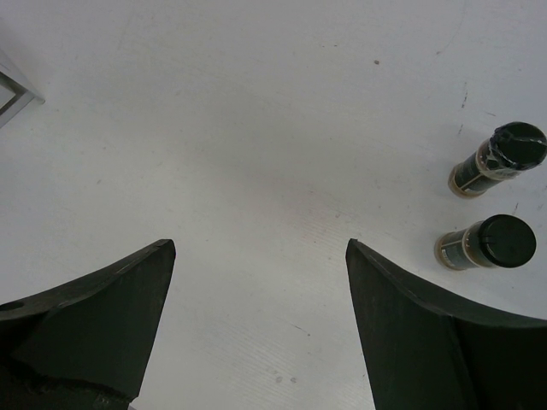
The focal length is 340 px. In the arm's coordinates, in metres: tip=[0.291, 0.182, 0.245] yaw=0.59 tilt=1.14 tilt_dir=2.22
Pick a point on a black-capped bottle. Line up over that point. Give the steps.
Black-capped bottle: pixel (498, 241)
Where the gripper would land: (295, 276)
Offset right in the image ≈ 0.161 m
Offset up in the image ≈ 0.020 m
Image right, in the arm's axes = (cos(yaw), sin(yaw)) = (cos(0.59), sin(0.59)) = (0.831, 0.556)
Image up, in the arm's axes = (-sin(yaw), cos(yaw)) = (-0.556, 0.831)
Move = offset right · image right + offset up · image up = 0.161 · (0.831, 0.556) + 0.020 · (-0.556, 0.831) = (0.123, 0.106) m
New position = tip + move = (0.291, 0.182) + (0.123, 0.106) = (0.414, 0.288) m
Length of the move = √(0.123² + 0.106²) = 0.162 m
Lined up already (within 0.02 m)? 0.162 ≥ 0.02, so no
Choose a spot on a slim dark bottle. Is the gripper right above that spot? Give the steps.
Slim dark bottle: pixel (515, 149)
Where the gripper would land: (295, 276)
Offset right in the image ≈ 0.183 m
Offset up in the image ≈ 0.092 m
Image right, in the arm's axes = (cos(yaw), sin(yaw)) = (cos(0.59), sin(0.59)) = (0.831, 0.556)
Image up, in the arm's axes = (-sin(yaw), cos(yaw)) = (-0.556, 0.831)
Move = offset right · image right + offset up · image up = 0.183 · (0.831, 0.556) + 0.092 · (-0.556, 0.831) = (0.101, 0.178) m
New position = tip + move = (0.291, 0.182) + (0.101, 0.178) = (0.392, 0.360) m
Length of the move = √(0.101² + 0.178²) = 0.205 m
Lined up (within 0.02 m)? 0.205 ≥ 0.02, so no
